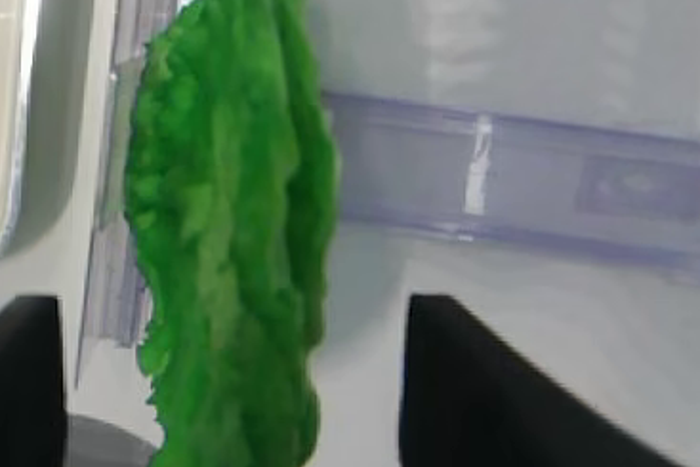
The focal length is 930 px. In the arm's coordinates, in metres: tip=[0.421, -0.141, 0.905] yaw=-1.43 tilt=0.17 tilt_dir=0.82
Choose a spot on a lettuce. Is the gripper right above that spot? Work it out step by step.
Lettuce: pixel (235, 290)
Going straight down, the gripper lands at: (254, 257)
Offset right in the picture ≈ -0.004 m
Offset up in the picture ≈ -0.007 m
Picture right, in the arm's axes = (cos(yaw), sin(yaw)) = (cos(-1.43), sin(-1.43)) = (0.140, -0.990)
Picture up, in the arm's axes = (-sin(yaw), cos(yaw)) = (0.990, 0.140)
Move = offset right · picture right + offset up · picture up = -0.004 · (0.140, -0.990) + (-0.007) · (0.990, 0.140) = (-0.007, 0.003) m
New position = tip + move = (0.421, -0.141) + (-0.007, 0.003) = (0.414, -0.138) m
Length of the move = √((-0.007)² + 0.003²) = 0.008 m
Lined up (within 0.02 m)? 0.008 < 0.02, so yes
